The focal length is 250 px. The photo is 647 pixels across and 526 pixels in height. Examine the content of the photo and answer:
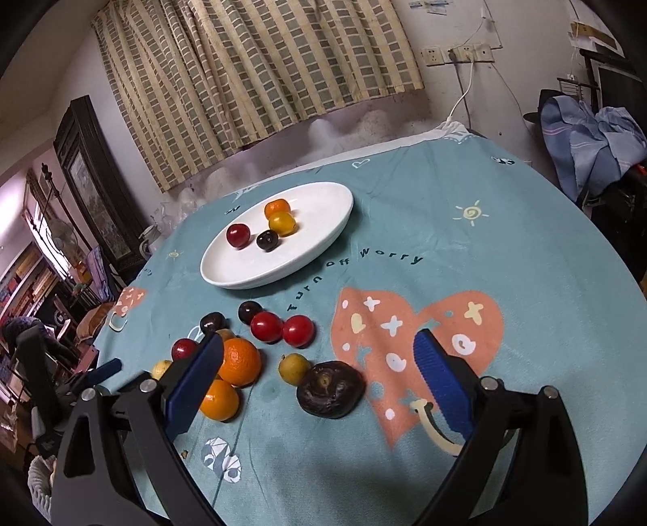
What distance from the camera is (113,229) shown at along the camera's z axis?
1.300 metres

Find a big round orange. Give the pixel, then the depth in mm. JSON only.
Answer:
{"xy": [240, 361], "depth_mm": 196}

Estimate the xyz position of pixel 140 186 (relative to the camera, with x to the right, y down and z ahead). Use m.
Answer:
(-1.226, -0.527, 1.309)

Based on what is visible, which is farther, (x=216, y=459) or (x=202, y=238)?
(x=202, y=238)

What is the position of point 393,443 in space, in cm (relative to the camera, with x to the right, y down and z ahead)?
(4.5, 11.0, 11.9)

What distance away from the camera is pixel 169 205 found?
1.219 metres

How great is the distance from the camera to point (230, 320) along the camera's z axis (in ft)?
0.947

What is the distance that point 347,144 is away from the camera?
3.395 ft

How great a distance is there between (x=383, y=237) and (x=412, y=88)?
31.56 inches

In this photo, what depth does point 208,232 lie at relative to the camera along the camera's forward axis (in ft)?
1.820

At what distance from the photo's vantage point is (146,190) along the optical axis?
1.326 meters

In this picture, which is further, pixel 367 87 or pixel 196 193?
pixel 196 193

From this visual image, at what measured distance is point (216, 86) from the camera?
2.525 ft

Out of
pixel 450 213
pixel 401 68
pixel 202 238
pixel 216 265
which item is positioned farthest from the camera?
pixel 401 68

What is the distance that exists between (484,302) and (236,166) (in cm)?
127.3

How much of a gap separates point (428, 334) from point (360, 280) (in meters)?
0.153

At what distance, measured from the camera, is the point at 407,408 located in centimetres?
13.2

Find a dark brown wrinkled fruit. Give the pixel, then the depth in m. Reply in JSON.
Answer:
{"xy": [330, 389], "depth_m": 0.157}

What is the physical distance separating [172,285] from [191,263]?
0.204 ft
